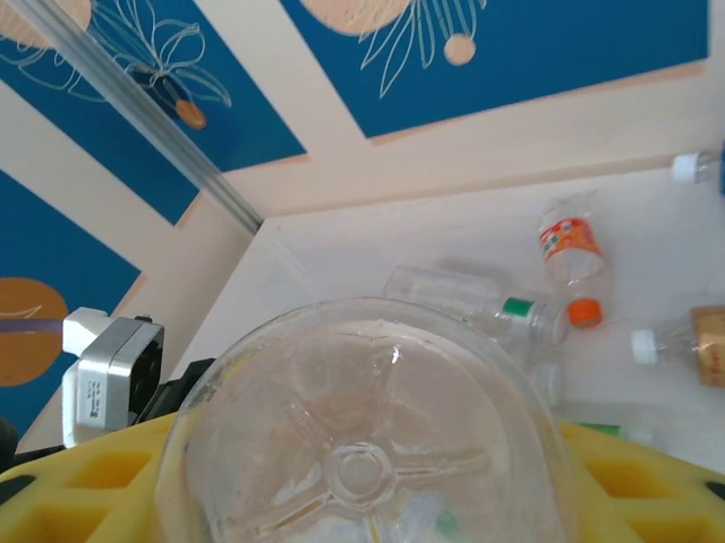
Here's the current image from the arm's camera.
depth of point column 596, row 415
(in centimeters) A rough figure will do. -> 40
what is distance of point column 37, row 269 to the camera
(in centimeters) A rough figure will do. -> 68
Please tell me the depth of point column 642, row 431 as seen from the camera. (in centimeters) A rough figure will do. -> 36
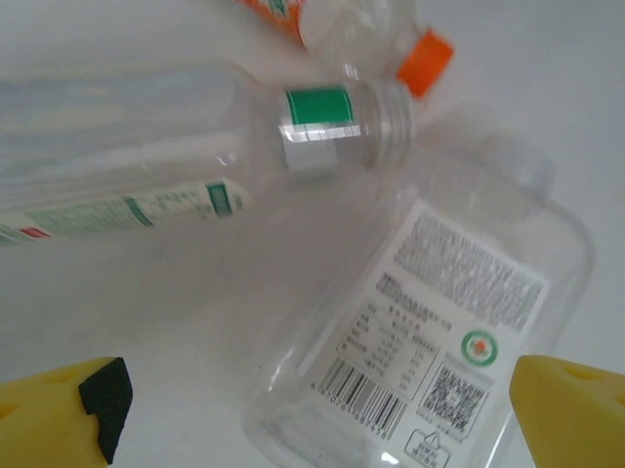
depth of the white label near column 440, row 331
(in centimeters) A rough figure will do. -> 14
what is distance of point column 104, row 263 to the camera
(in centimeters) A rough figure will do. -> 19
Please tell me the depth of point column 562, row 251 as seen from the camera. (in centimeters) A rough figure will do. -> 20
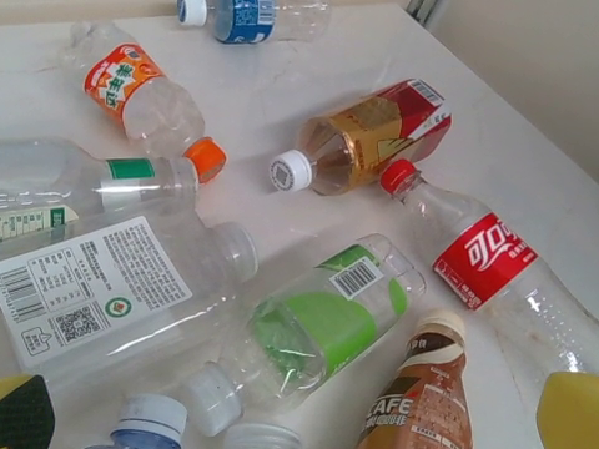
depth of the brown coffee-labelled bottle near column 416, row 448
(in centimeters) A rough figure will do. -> 24
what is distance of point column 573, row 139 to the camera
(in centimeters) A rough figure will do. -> 65
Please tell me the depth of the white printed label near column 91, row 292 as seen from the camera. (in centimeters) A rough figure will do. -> 24
